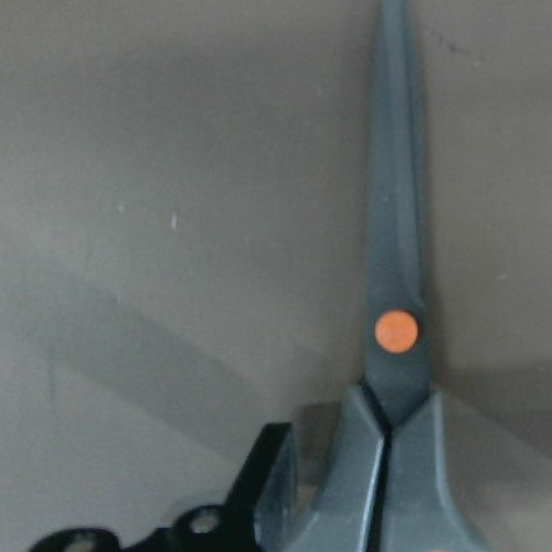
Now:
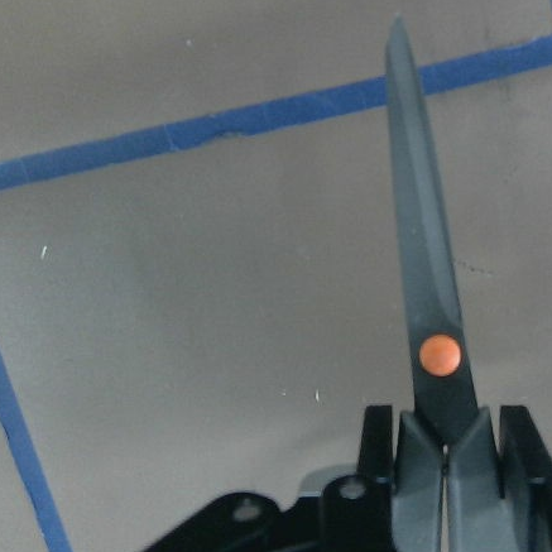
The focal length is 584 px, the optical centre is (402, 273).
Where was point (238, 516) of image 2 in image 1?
on the gripper
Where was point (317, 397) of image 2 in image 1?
[174, 224]
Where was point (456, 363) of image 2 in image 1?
moved
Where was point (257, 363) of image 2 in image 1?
[84, 149]
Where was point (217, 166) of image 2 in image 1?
out of view
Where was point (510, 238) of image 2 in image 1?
[522, 6]
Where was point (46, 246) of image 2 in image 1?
out of view
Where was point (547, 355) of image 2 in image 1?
[550, 212]
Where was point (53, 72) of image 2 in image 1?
out of view
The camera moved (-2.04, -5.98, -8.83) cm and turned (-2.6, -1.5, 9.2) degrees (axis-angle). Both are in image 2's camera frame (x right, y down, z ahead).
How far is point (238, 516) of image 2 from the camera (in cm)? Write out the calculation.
Match in image 1: it moves with the camera, so can't triangulate
Depth ~ 10.5 cm
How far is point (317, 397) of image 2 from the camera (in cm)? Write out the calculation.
Match in image 1: (174, 224)
Lens distortion: small
With the camera's turn undone = (174, 224) rotated by (2.6, 1.5, -9.2) degrees = (184, 234)
Parallax in y = 234 - 397 = -163 px
Pixels from centre = 234 - 273 = -39 px
Depth = (focal length * move down - pixels from centre * move ahead) / parallax = (584 * (-5.98) - (-39) * (-8.83)) / (-163) = (-3492.32 - 344.37) / (-163) = -3836.69 / (-163) = 23.5 cm
